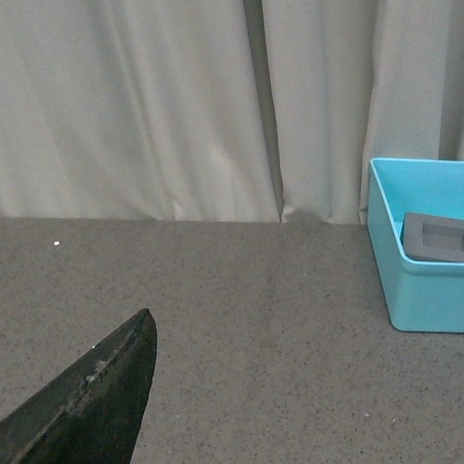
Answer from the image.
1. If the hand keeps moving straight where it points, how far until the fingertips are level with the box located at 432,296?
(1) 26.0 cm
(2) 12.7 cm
1
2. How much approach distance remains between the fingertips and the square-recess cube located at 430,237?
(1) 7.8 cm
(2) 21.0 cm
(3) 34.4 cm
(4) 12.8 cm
3
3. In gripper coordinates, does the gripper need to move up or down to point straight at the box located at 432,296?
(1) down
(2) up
1
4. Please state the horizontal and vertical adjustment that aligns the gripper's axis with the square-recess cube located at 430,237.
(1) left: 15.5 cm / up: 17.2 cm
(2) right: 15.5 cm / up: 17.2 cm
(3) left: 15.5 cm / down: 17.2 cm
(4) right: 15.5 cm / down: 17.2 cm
4
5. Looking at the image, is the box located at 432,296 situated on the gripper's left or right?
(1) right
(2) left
1
